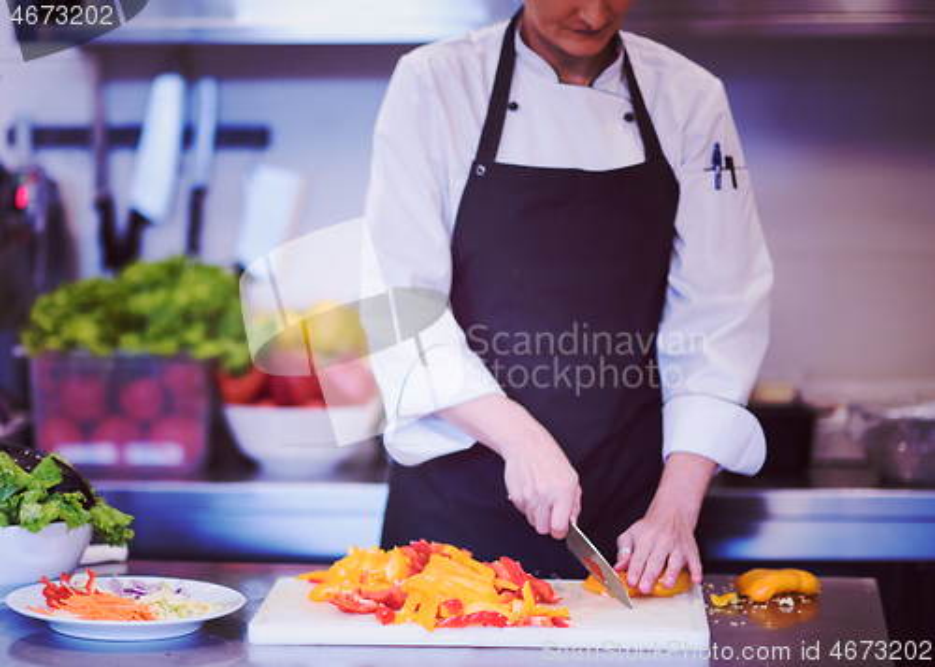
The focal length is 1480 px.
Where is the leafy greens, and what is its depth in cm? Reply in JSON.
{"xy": [146, 314], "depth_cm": 242.8}
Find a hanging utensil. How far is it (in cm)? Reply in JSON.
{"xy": [101, 172], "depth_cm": 269.4}
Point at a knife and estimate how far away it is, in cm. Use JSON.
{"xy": [156, 161], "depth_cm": 270.1}
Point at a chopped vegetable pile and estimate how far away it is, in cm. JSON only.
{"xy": [436, 589], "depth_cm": 162.7}
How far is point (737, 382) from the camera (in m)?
1.94
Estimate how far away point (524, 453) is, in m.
1.75
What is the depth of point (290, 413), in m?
2.40
